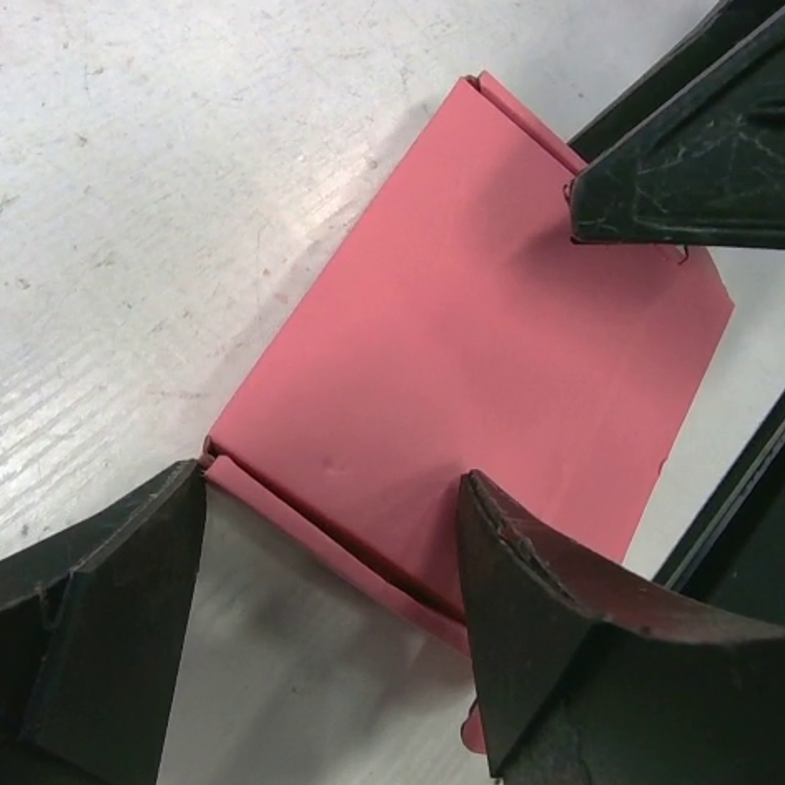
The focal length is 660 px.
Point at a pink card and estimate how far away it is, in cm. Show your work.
Position in the image: (463, 340)
Edge pixels: (329, 264), (649, 494)
Size in the image = √((649 - 329)² + (494 - 264)²) = 394 px
Real size ≈ 10.0 cm
Distance = focal length · real size / size in the image = 660 · 10.0 / 394 = 16.8 cm
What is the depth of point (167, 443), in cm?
15.3
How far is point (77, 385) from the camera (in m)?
0.149
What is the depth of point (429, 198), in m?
0.164
